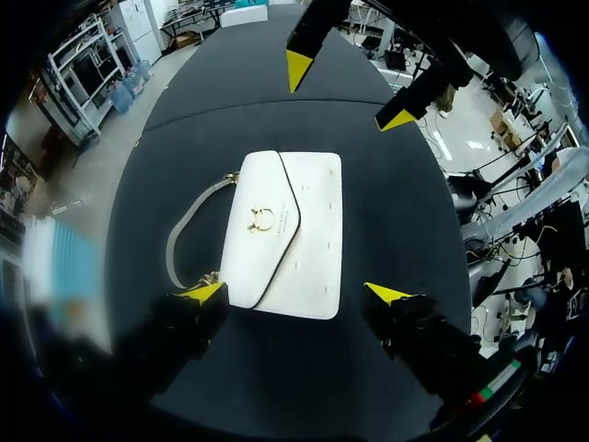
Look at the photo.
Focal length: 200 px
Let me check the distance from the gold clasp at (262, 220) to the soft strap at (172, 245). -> 0.167 metres
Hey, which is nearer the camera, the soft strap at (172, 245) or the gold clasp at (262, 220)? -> the gold clasp
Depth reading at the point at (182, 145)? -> 0.335 metres
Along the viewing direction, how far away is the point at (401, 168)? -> 0.313 metres
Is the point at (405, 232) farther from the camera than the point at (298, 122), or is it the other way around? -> the point at (298, 122)
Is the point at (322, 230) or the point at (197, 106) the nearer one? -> the point at (322, 230)
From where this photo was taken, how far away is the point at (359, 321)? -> 0.229 metres
